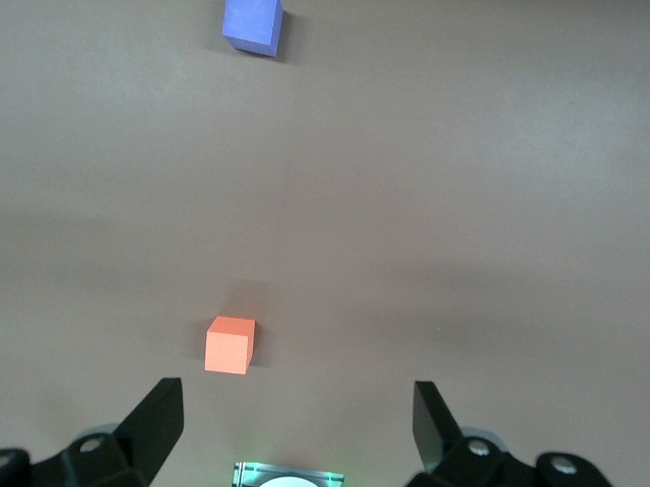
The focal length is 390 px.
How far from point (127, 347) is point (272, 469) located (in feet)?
1.077

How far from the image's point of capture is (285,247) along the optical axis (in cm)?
59.5

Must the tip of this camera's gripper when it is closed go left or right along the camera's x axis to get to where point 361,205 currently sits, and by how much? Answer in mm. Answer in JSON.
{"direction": "right", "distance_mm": 60}

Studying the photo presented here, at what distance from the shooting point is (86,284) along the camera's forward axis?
1.983 feet

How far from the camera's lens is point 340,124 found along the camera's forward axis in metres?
0.556

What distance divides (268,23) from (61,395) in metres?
0.661

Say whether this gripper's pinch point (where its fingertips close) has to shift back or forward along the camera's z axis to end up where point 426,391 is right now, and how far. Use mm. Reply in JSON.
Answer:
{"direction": "back", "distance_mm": 27}

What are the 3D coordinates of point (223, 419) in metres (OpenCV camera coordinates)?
(-0.176, 0.296, 0.663)

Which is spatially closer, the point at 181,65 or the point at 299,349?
the point at 181,65

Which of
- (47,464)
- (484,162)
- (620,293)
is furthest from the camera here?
(620,293)

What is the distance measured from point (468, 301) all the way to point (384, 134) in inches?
11.48

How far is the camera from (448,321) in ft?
2.055

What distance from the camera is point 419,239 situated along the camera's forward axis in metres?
0.596

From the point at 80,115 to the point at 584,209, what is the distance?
0.747 m

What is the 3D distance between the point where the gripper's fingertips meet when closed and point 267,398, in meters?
0.536

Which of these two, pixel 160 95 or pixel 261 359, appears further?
pixel 261 359

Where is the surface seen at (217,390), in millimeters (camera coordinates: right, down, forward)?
(-182, 241, 650)

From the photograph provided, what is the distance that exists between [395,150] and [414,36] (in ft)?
0.505

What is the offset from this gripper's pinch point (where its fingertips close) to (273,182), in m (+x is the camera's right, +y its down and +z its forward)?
(-0.068, -0.152, 0.409)

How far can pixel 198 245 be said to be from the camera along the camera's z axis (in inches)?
23.34

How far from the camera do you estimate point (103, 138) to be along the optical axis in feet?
1.821

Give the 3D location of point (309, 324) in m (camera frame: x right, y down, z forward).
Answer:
(-0.029, 0.126, 0.625)

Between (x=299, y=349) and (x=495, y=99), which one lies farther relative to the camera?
(x=299, y=349)

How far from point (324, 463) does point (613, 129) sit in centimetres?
70.4

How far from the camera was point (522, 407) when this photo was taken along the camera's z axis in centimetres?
66.4

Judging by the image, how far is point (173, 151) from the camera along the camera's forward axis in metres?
0.561

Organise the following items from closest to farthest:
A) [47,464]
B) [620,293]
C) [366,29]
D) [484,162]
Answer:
[47,464]
[366,29]
[484,162]
[620,293]
